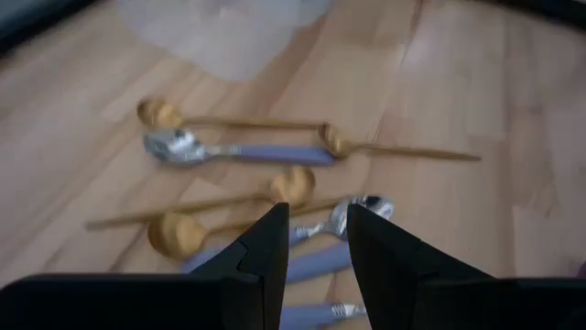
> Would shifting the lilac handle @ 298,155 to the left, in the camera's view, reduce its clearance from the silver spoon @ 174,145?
yes
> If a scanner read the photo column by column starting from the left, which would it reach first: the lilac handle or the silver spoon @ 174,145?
the silver spoon
